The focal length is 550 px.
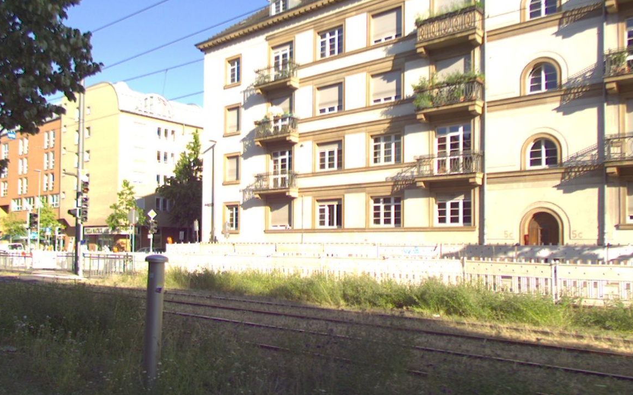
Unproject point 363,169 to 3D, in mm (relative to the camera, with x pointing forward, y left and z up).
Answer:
(29460, -2468, 1466)

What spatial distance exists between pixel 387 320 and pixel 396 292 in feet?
4.43

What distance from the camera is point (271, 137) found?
33.7 m

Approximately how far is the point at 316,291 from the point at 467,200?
1409 centimetres

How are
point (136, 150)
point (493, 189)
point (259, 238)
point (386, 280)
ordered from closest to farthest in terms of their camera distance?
1. point (386, 280)
2. point (493, 189)
3. point (259, 238)
4. point (136, 150)

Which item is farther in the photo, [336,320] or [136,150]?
[136,150]

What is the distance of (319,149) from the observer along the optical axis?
3164 centimetres

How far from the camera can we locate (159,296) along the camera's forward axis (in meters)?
16.2

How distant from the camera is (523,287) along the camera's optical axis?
524 inches

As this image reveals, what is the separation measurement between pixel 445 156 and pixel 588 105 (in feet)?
20.4

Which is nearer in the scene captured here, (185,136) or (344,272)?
(344,272)

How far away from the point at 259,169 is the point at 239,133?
294 cm

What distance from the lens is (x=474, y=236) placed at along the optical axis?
25552 millimetres

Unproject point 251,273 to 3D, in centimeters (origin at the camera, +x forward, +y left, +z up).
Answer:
(1857, 225, -255)

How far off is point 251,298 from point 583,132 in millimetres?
15669

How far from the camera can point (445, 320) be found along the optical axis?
1181cm

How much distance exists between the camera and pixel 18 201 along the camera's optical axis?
7445 centimetres

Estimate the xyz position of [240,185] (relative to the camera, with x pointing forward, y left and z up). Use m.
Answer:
(35.12, 4.94, 0.74)

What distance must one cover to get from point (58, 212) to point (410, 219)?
52931 mm

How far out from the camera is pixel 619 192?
22286 mm

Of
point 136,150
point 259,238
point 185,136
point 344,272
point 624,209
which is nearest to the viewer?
point 344,272

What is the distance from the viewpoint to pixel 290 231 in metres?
32.3

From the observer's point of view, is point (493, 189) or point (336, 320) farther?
point (493, 189)
